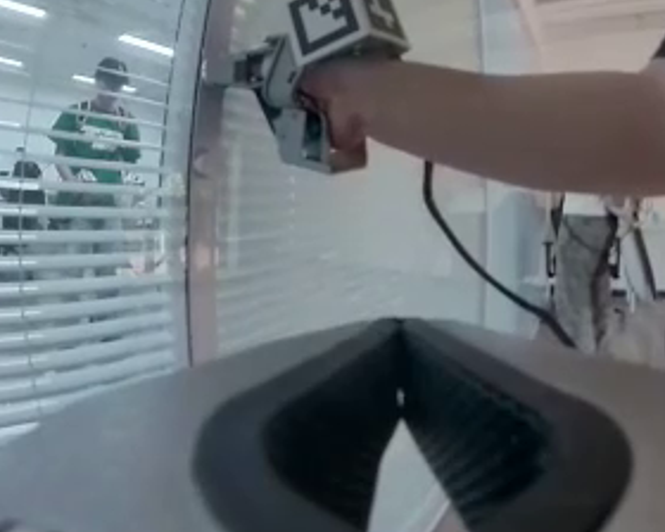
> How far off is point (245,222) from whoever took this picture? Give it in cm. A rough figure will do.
41cm
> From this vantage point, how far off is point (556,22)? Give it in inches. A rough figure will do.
90in
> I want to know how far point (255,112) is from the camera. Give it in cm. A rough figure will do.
39cm
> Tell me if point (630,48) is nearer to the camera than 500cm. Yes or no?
yes
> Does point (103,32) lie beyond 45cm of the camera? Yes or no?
no
